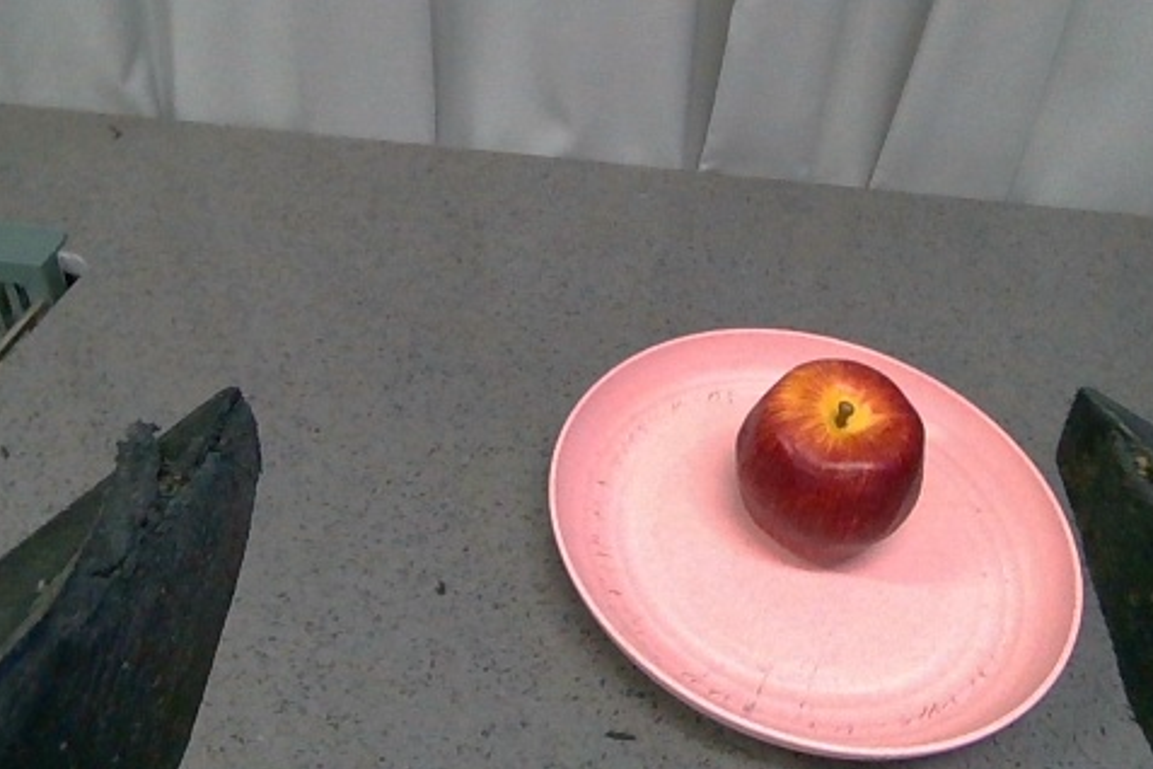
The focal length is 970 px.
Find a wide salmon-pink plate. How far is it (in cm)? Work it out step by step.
Position in the image: (907, 651)
Edges: (569, 421), (1062, 667)
Apparent size = sqrt((1062 - 569)^2 + (667 - 421)^2) = 551 px
Actual size ≈ 22.2 cm
Depth = focal length * actual size / apparent size = 970 * 22.2 / 551 = 39.1 cm
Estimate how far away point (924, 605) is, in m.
0.407
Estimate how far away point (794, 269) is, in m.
0.627
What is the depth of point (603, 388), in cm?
47.6
